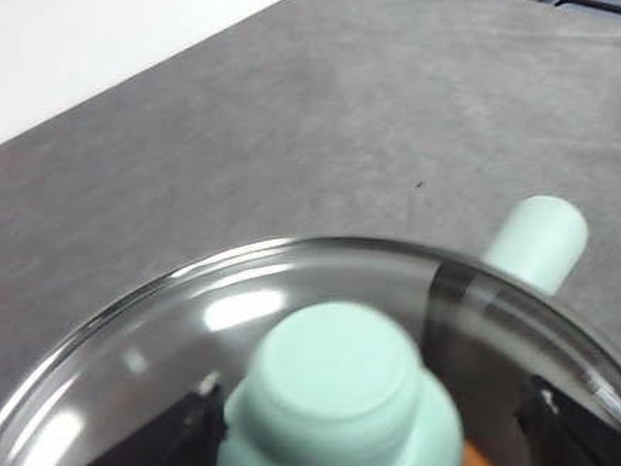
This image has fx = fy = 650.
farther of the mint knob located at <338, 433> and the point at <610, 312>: point at <610, 312>
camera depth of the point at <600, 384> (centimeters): 16.0
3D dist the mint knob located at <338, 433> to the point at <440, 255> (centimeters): 10.6
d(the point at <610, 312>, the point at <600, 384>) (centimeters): 22.3
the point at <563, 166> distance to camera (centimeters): 47.1
